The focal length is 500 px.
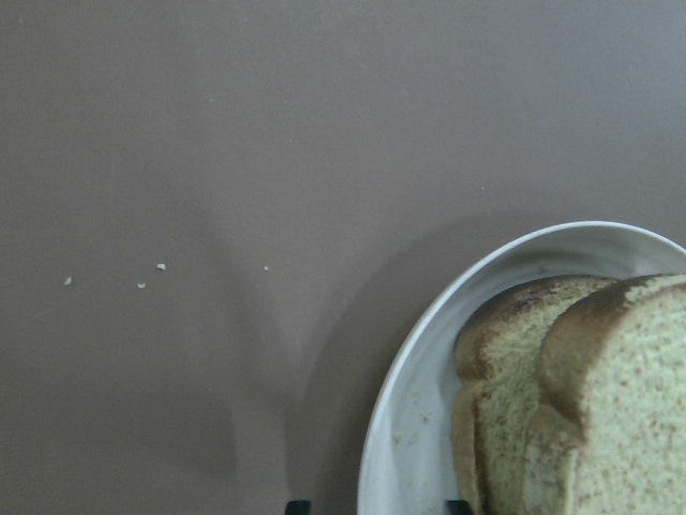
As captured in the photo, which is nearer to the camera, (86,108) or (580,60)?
(86,108)

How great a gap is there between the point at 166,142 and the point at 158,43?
34mm

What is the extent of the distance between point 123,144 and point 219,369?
0.08 meters

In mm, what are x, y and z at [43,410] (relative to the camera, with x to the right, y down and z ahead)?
(-93, 47, 154)

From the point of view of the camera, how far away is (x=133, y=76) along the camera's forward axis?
0.17 m

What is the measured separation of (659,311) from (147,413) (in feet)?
0.54

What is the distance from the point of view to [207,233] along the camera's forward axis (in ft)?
0.56

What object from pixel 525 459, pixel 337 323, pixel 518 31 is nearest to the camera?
pixel 525 459

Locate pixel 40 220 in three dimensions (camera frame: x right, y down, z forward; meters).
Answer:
(-0.095, -0.012, 0.156)

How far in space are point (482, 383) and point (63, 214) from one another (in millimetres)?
153

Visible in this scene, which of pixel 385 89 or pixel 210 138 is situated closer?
pixel 210 138

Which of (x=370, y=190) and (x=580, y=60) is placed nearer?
(x=370, y=190)

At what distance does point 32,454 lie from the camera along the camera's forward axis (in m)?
0.15

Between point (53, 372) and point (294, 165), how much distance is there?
10.4 centimetres

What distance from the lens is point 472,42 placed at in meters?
0.21

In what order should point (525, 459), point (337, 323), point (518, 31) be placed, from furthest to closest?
point (518, 31) → point (337, 323) → point (525, 459)

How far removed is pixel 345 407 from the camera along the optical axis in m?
0.18

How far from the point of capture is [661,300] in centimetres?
15.3

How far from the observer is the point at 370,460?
0.17 metres

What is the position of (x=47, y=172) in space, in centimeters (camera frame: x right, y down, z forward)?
(-9.3, -2.8, 15.7)

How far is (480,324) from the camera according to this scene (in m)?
0.19

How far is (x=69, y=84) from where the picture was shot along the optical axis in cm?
16.0
